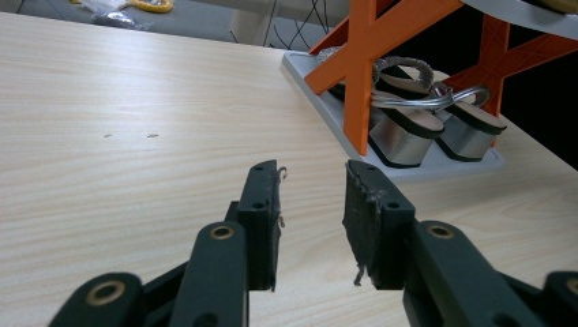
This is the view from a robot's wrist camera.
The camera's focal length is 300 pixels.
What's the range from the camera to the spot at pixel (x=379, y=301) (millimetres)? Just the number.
198
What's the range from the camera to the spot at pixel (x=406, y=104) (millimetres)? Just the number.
259
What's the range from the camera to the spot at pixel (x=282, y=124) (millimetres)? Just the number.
314
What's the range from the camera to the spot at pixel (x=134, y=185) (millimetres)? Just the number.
205
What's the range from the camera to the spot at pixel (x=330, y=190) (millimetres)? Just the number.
263
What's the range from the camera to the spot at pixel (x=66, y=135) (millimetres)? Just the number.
218
